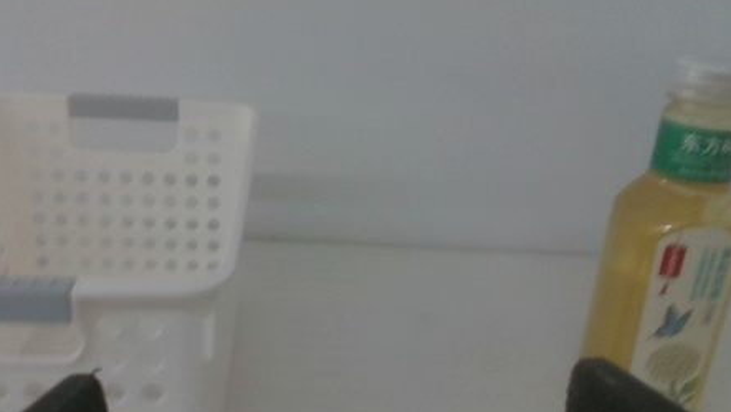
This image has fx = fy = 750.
sensor-to-dustbin at 151,212 distance	53.5 cm
viewer distance to the point at 500,57	60.0 cm
the dustbin at 151,212–the point at 500,57 distance	29.5 cm
true distance the point at 500,335 to the point at 612,106	21.9 cm
depth to the point at 384,116	61.8 cm
